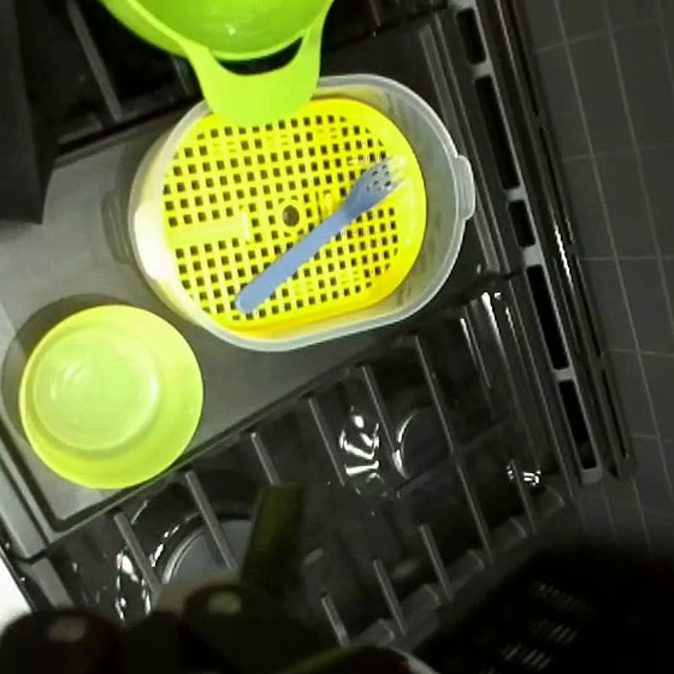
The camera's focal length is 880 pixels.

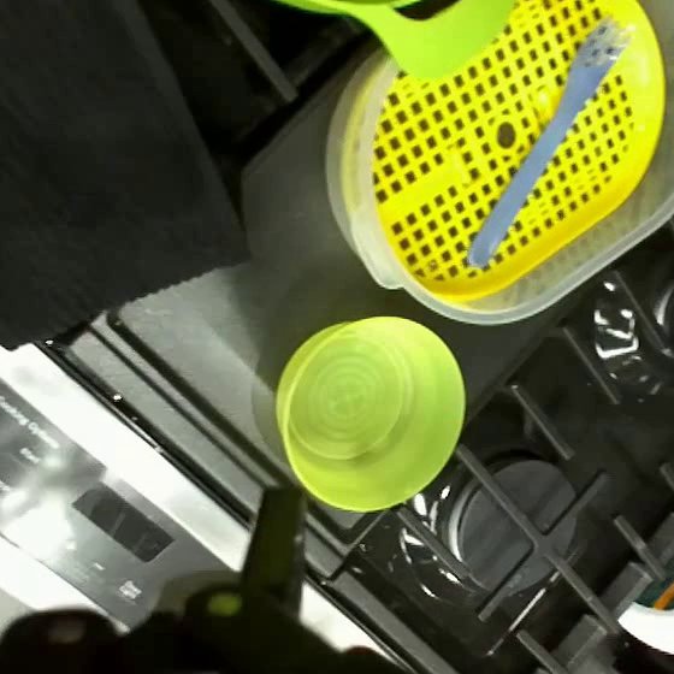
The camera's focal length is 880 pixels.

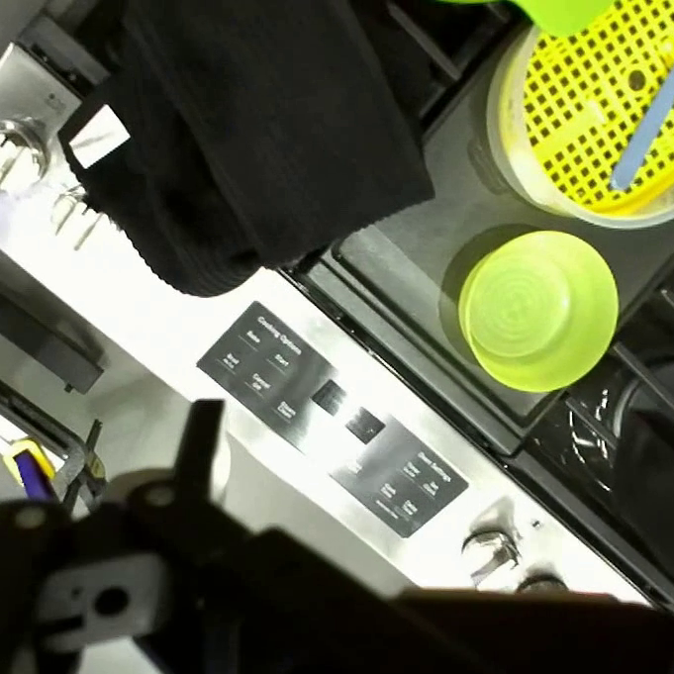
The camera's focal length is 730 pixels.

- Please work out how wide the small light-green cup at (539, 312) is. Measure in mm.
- Around 122 mm across.
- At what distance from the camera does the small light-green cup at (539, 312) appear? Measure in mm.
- Looks like 578 mm.
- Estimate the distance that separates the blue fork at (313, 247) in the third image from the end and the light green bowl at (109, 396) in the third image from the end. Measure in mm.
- The distance is about 184 mm.
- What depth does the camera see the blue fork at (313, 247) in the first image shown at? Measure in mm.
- Close to 657 mm.
